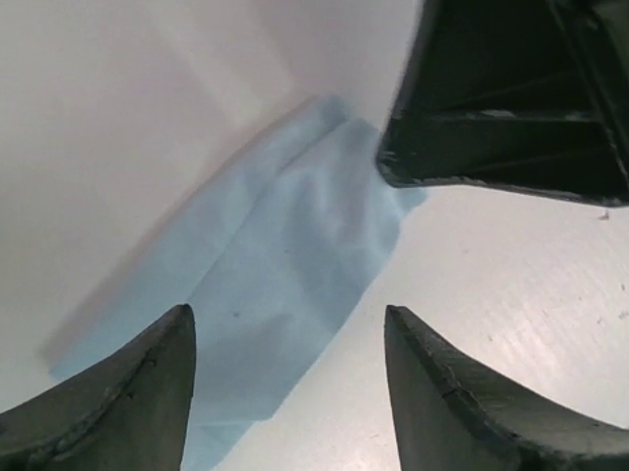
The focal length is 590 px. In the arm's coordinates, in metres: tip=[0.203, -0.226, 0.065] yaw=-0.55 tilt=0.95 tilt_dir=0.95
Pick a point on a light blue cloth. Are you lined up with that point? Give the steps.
Light blue cloth: pixel (270, 251)
Spot straight below the gripper: (275, 313)
Offset right in the picture ≈ -0.001 m
Offset up in the picture ≈ 0.021 m
Picture right, in the arm's axes = (cos(yaw), sin(yaw)) = (cos(-0.55), sin(-0.55)) = (0.853, -0.523)
Picture up, in the arm's axes = (-sin(yaw), cos(yaw)) = (0.523, 0.853)
Move = offset right × picture right + offset up × picture up = -0.001 × (0.853, -0.523) + 0.021 × (0.523, 0.853) = (0.010, 0.018) m
Goal = tip + move = (0.203, -0.226) + (0.010, 0.018) = (0.213, -0.208) m
Distance to move = √(0.010² + 0.018²) = 0.021 m
Lined up (within 0.02 m)? 0.021 ≥ 0.02, so no
